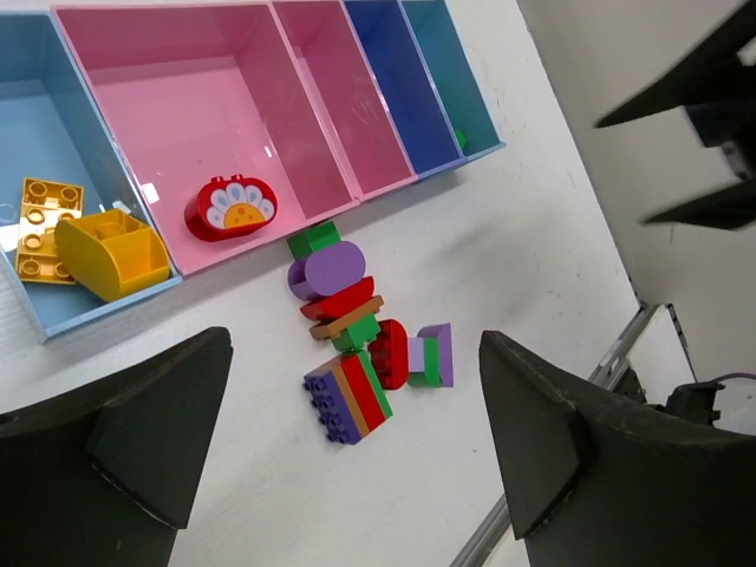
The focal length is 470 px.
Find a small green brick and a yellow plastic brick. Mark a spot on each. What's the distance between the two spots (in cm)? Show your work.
Small green brick: pixel (319, 236), depth ≈ 39.0 cm
Yellow plastic brick: pixel (113, 254), depth ≈ 25.0 cm
Gap in the image plane ≈ 10.0 cm
Depth gap = 39.0 − 25.0 = 14.0 cm
Distance = √(gap in the image plane² + depth gap²) = √(10.0² + 14.0²) = 17.2 cm
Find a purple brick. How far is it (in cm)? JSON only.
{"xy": [437, 331], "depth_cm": 46.2}
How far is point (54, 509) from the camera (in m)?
0.07
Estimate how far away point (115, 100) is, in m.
0.34
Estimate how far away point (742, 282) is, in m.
0.76
